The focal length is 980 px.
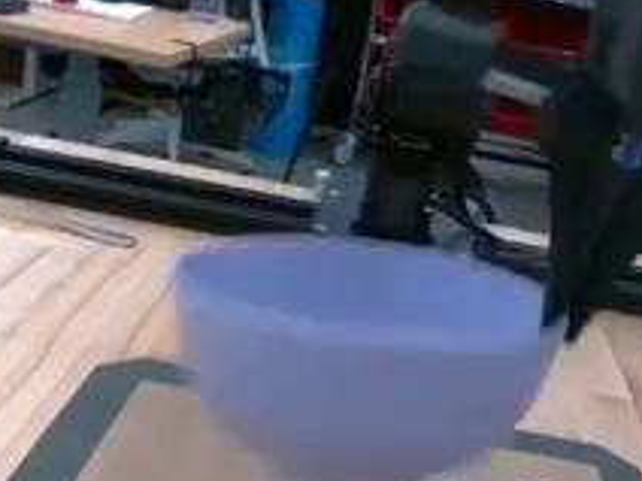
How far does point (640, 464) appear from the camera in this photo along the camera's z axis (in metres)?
0.514

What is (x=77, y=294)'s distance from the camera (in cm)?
61.2

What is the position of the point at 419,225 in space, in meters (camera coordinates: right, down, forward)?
(0.076, -0.010, 0.748)

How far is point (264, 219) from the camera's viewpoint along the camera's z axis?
78.2 centimetres

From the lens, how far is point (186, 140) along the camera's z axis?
2533 millimetres

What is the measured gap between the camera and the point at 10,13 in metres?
2.000

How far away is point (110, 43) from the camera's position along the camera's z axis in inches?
76.06

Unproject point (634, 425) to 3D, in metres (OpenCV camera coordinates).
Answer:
(0.185, 0.108, 0.559)

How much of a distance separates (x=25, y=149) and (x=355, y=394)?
1.948 feet

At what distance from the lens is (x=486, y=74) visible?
0.670 m

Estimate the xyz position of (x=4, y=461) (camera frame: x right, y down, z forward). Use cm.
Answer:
(-13.6, 9.6, 42.7)

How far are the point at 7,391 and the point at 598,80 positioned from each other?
32.0 centimetres

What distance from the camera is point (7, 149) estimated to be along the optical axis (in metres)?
0.830

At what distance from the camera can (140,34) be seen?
2089 millimetres
